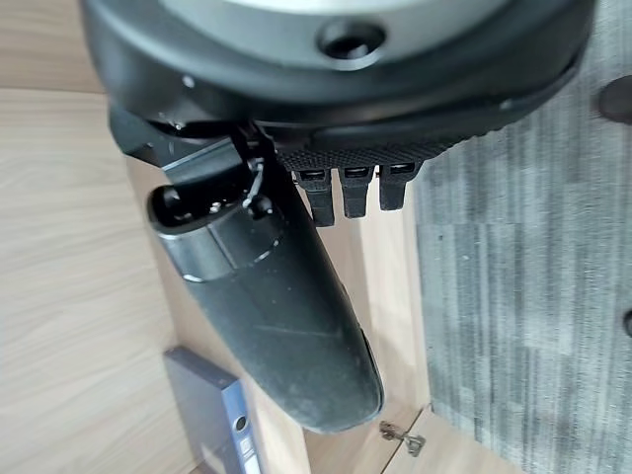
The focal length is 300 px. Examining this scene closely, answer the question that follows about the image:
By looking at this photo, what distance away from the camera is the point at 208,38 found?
1.48 inches

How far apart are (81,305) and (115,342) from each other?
8.6 centimetres

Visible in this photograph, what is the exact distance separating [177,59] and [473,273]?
2.301ft

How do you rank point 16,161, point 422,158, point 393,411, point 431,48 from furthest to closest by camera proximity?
point 393,411 → point 16,161 → point 422,158 → point 431,48

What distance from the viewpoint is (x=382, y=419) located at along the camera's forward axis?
27.71 inches

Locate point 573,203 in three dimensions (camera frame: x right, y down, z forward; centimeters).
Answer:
(43.7, -7.3, 50.3)

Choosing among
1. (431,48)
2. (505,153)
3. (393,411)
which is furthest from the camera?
(393,411)

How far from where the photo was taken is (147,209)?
63mm

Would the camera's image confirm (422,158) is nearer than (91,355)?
Yes

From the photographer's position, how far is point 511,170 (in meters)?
0.55

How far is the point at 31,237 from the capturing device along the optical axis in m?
0.44

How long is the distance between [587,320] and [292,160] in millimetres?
693

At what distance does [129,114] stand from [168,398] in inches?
27.06

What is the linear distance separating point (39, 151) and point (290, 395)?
1.848 ft

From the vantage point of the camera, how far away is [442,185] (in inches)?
24.66

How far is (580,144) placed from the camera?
47.8cm

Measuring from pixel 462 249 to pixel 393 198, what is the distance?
561 millimetres

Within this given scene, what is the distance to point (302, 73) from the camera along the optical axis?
4.1 centimetres

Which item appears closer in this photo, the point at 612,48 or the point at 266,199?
the point at 266,199

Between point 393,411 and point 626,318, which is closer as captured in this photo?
point 626,318

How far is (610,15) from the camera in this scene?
0.41 m

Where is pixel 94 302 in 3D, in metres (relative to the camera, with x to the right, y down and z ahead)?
(-0.366, 0.093, 0.502)

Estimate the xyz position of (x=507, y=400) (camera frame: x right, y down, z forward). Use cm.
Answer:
(42.9, 34.0, 66.4)
